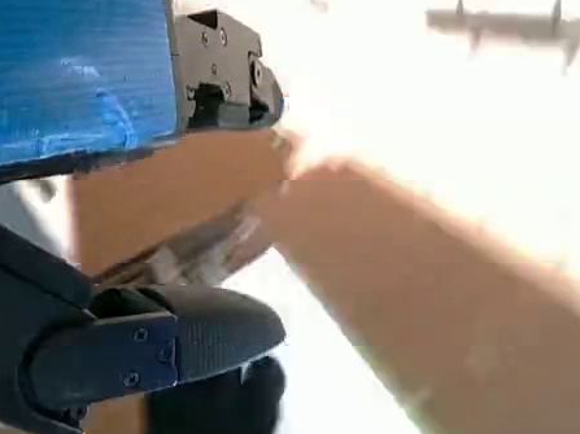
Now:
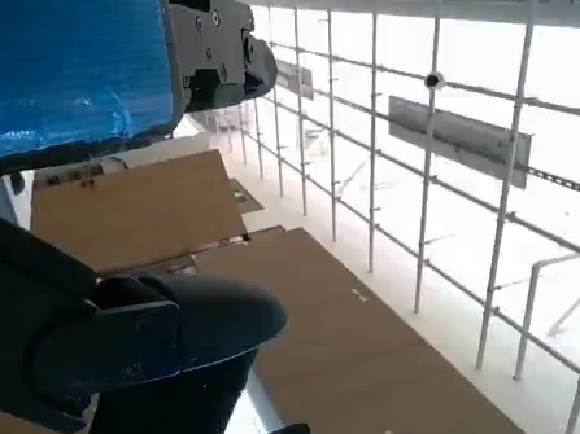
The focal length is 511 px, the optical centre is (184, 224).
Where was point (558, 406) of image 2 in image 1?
out of view
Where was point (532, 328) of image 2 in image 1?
out of view
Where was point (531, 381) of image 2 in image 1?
out of view
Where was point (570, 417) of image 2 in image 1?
out of view
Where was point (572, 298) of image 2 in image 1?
out of view
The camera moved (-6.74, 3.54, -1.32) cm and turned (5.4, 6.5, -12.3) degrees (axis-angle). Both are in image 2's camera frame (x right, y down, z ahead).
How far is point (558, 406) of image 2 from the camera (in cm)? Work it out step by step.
Match in image 1: out of view, so can't triangulate
Estimated depth ≈ 220.3 cm
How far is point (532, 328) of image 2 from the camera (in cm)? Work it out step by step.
Match in image 1: out of view, so can't triangulate
Estimated depth ≈ 237.7 cm
